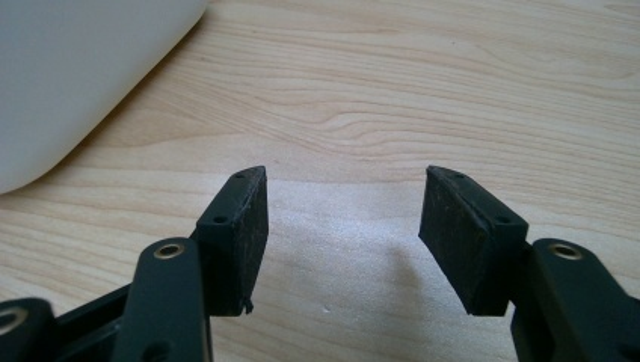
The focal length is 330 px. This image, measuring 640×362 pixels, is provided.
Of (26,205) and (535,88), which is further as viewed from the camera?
(535,88)

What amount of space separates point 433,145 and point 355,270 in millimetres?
69

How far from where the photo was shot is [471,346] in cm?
10.6

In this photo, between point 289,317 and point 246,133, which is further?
point 246,133

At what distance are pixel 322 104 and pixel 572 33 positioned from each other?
15.5 centimetres

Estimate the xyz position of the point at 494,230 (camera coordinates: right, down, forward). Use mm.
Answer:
(38, 11, 71)

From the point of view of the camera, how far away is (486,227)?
0.073 metres

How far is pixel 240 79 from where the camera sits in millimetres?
169

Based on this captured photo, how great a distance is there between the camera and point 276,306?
112 millimetres

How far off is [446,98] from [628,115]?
8.7 cm

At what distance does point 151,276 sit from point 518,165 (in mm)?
147

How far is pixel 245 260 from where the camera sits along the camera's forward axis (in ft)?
0.260

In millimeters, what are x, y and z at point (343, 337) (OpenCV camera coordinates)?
(8, 51, 107)

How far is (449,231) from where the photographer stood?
0.291 ft

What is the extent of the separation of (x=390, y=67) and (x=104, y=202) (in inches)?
5.86

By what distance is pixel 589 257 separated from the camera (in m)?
0.066

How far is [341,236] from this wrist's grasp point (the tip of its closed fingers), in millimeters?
18

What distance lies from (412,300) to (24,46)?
0.153 meters

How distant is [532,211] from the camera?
13.2 cm

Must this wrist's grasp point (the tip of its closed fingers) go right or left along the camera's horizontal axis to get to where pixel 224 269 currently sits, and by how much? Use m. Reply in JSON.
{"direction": "left", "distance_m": 0.030}

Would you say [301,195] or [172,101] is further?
[172,101]

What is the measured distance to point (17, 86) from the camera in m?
0.107

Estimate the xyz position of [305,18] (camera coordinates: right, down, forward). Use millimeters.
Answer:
(-8, -98, 196)

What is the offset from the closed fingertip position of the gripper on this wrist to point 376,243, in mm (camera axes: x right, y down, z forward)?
(13, 15, 12)

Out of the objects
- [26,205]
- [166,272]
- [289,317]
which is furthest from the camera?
[26,205]

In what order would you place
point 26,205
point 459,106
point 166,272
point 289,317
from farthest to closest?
point 459,106
point 26,205
point 289,317
point 166,272

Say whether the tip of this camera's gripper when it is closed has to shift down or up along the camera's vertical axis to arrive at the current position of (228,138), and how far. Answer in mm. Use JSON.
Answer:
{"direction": "up", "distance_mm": 28}
